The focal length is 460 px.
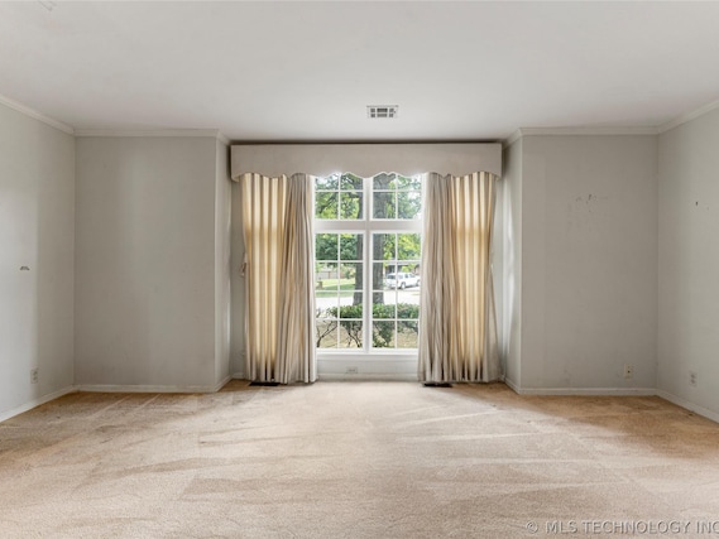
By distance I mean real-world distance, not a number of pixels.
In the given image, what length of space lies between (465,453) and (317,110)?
116 inches

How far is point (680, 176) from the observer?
4144mm

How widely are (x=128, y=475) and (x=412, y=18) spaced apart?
312 centimetres

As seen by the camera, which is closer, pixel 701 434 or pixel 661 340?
pixel 701 434

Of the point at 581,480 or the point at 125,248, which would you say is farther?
the point at 125,248

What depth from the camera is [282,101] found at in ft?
12.3

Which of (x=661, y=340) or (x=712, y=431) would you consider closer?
(x=712, y=431)

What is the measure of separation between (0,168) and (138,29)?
2.07 meters

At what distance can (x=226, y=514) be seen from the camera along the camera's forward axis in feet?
7.79

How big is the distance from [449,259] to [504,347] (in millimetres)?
1151

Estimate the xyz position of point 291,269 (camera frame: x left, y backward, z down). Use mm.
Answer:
(737, -4974, 0)

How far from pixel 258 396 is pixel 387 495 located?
2242mm

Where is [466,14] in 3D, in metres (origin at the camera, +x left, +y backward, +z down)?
(-0.56, -2.41, -1.34)

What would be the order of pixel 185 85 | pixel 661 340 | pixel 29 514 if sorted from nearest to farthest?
pixel 29 514
pixel 185 85
pixel 661 340

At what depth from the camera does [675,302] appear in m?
4.21

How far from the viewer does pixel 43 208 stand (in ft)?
13.9

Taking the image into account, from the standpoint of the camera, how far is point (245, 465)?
2.95 meters

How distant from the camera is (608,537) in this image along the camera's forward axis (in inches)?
85.9

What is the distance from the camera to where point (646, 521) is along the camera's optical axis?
7.52ft

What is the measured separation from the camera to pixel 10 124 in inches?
151

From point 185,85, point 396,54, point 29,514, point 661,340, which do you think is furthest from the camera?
point 661,340

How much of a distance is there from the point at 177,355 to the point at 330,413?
5.77 ft

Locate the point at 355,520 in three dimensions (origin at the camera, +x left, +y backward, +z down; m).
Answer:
(0.02, -2.31, 1.26)
